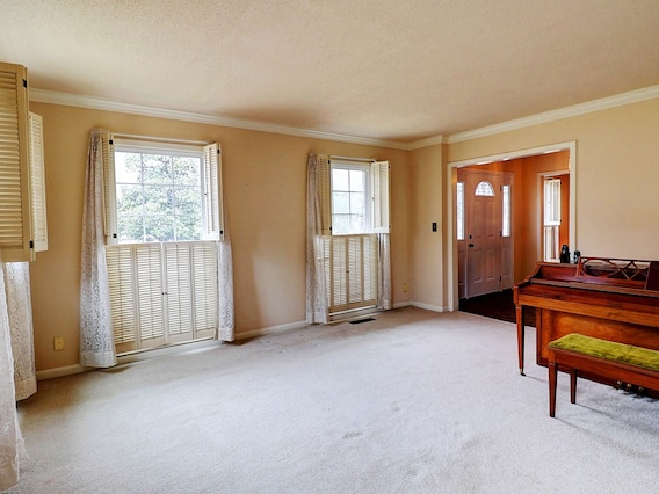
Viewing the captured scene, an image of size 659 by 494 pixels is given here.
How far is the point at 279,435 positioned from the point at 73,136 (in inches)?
124

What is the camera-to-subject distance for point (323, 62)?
291cm

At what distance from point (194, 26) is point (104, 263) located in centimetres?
227

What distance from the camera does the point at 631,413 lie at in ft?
8.67

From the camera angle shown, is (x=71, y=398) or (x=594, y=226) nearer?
(x=71, y=398)

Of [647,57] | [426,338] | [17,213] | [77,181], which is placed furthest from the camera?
[426,338]

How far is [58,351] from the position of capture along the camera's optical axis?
11.7ft

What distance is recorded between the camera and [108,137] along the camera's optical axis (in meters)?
3.63

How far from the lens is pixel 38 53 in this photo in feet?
8.89

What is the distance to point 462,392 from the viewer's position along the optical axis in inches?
118

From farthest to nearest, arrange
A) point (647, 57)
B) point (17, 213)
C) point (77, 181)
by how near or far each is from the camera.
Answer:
point (77, 181), point (647, 57), point (17, 213)

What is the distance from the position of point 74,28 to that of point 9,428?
88.4 inches

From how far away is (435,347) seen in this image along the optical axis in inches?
161

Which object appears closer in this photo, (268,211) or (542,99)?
(542,99)

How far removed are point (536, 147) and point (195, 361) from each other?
172 inches

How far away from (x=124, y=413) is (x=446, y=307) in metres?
4.22

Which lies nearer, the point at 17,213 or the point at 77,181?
the point at 17,213

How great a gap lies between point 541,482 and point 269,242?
3.49 m

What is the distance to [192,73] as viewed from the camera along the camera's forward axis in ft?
10.2

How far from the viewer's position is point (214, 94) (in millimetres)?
3598

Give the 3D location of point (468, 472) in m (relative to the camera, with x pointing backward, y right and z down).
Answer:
(-2.05, 0.72, 1.16)

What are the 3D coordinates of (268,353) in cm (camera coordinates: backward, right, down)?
(-404, -62, 108)

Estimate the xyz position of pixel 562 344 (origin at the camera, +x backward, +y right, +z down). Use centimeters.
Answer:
(-262, 154, 65)
